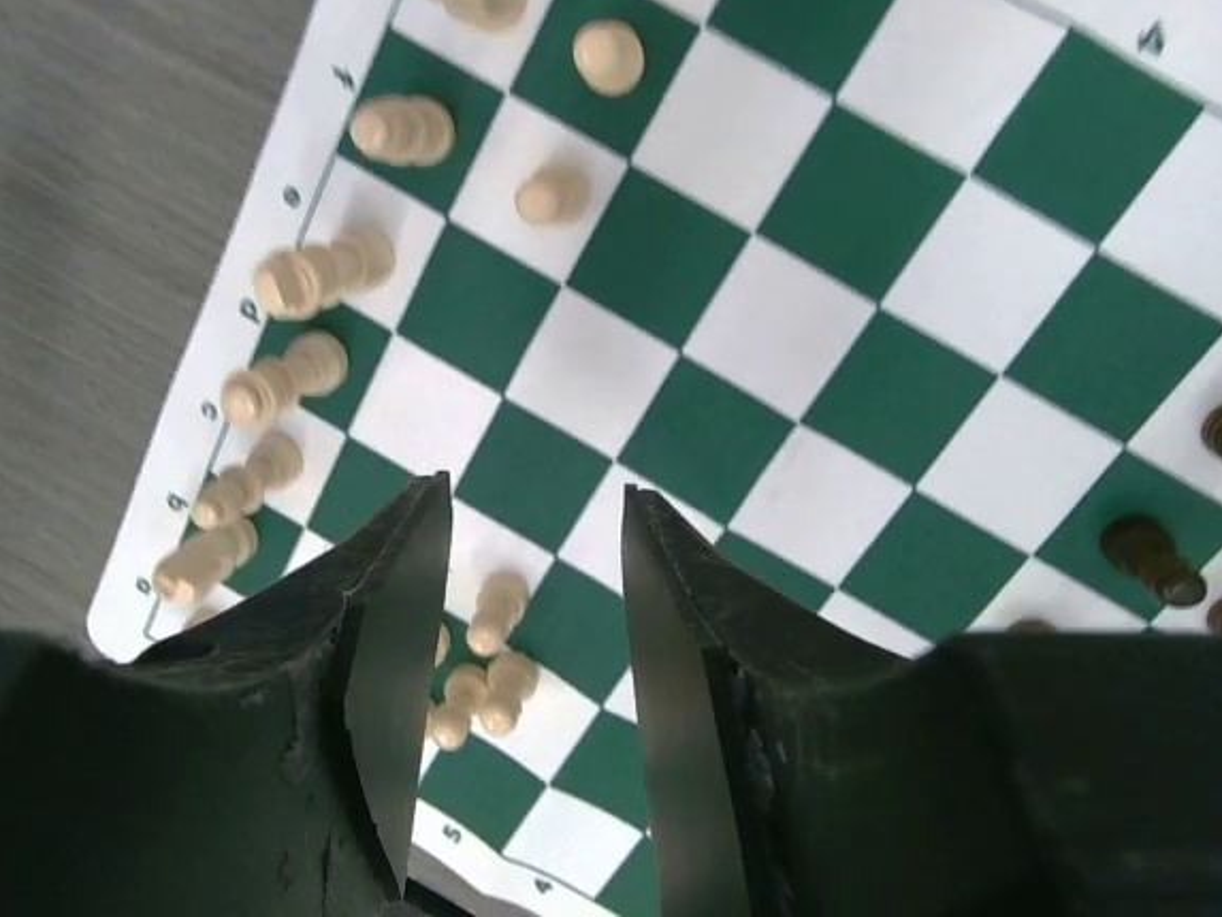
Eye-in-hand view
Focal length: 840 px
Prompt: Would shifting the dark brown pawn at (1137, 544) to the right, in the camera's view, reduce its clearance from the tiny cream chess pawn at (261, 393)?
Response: no

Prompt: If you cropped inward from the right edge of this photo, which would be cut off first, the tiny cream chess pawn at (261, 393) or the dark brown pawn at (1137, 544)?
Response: the dark brown pawn

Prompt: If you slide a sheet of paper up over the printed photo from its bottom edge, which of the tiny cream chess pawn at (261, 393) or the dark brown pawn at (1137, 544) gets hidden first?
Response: the dark brown pawn

